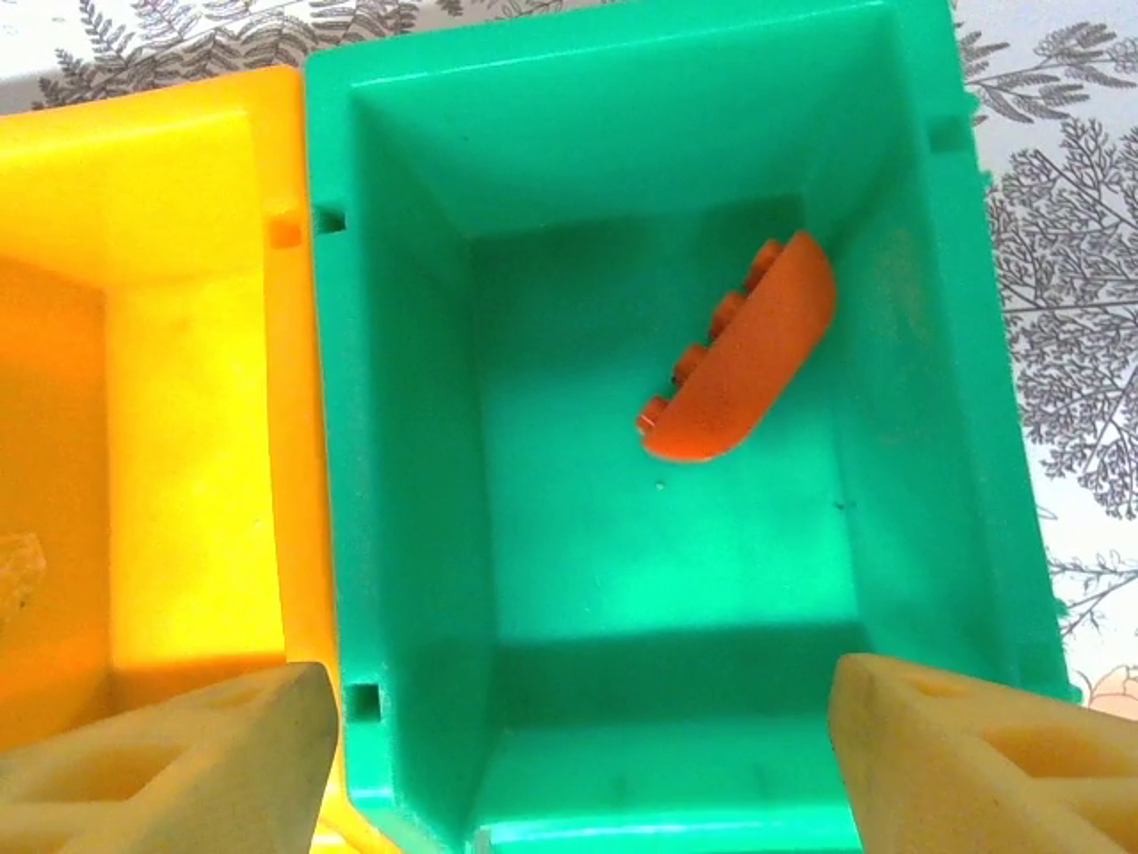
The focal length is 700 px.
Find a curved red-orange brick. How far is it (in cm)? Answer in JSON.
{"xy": [745, 353], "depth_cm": 16.2}
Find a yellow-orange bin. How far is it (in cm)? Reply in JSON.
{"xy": [180, 356], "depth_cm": 21.5}
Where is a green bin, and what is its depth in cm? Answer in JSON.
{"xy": [400, 447], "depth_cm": 13.6}
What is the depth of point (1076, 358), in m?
0.185
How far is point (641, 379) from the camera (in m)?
0.196
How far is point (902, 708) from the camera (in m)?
0.075
